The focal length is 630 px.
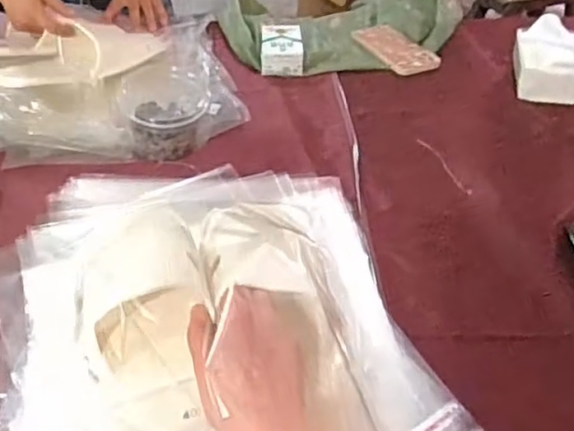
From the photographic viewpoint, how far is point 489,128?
0.939 meters

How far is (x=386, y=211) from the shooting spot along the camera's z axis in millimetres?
766

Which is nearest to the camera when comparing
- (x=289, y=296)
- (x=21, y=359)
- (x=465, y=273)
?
(x=289, y=296)

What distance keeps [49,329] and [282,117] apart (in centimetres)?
47.8

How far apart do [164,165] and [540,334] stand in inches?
18.94

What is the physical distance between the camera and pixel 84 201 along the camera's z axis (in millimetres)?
715

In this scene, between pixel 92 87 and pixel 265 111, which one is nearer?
pixel 92 87

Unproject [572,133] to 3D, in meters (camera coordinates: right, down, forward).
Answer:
(0.419, -0.122, 0.952)

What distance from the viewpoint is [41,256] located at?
648 millimetres

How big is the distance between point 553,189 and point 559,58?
0.920 ft

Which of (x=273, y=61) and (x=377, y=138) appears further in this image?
(x=273, y=61)

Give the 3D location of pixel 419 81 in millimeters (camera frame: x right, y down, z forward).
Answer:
(224, -229, 1077)

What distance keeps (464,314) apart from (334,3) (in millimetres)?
1864

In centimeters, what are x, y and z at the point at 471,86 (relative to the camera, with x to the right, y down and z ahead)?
(30.5, -21.4, 105.8)

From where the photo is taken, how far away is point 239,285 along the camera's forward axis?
18.70 inches

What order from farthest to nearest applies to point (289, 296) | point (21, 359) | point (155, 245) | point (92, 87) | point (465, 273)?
point (92, 87)
point (465, 273)
point (155, 245)
point (21, 359)
point (289, 296)

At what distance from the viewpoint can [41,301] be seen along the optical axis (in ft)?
1.966

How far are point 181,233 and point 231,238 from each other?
6.0 cm

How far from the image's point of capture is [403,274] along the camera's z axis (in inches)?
27.77

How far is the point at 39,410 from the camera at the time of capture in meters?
0.526

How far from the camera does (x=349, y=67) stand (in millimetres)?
1070

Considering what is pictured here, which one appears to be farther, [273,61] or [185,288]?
[273,61]

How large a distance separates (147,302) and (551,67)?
0.789 m
